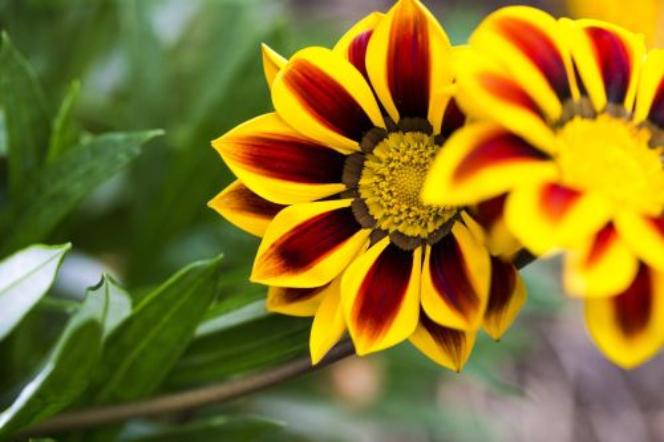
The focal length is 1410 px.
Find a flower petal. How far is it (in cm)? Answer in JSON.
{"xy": [280, 161], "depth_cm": 27.5}
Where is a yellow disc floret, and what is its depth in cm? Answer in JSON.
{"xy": [401, 185], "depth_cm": 27.7}
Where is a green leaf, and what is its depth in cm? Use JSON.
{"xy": [154, 335], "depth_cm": 32.2}
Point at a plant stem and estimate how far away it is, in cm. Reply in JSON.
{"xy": [187, 396], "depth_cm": 30.7}
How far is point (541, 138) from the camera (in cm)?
24.7
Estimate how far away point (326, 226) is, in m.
0.28
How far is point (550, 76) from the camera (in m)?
0.26
